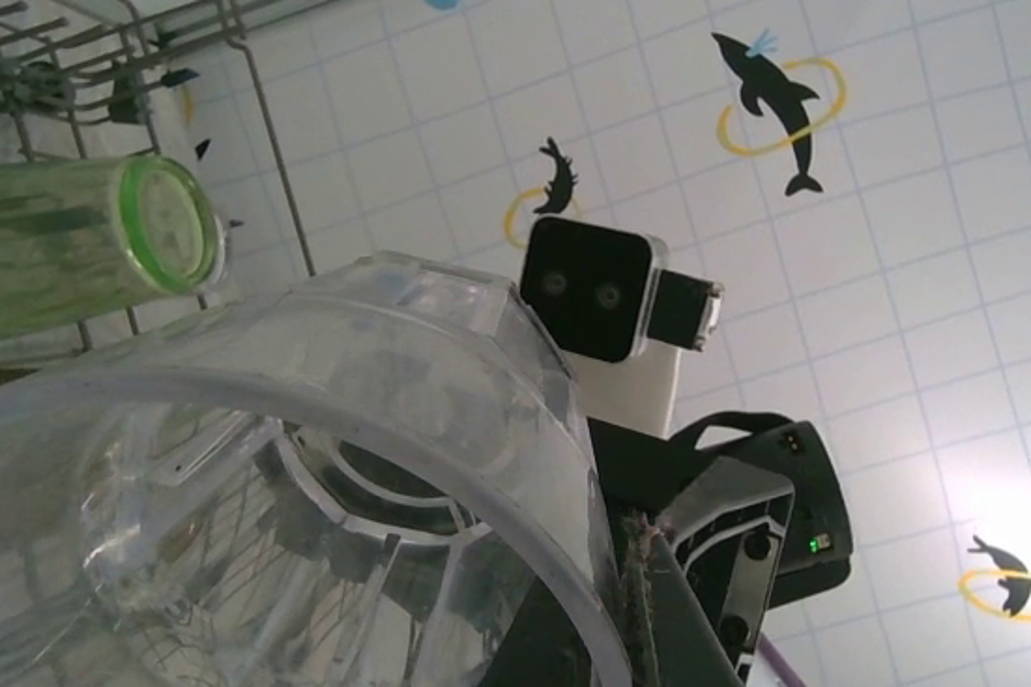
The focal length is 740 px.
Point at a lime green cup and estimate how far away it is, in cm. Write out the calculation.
Location: (113, 238)
Edges: (105, 160), (113, 312)
Span in pixels = sqrt((113 - 105)^2 + (312 - 160)^2) = 152 px
Real span: about 6.5 cm
Depth = focal length * real span / span in pixels = 740 * 6.5 / 152 = 31.6 cm
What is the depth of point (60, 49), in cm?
56.0
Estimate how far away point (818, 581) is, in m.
0.305
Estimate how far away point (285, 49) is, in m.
0.755
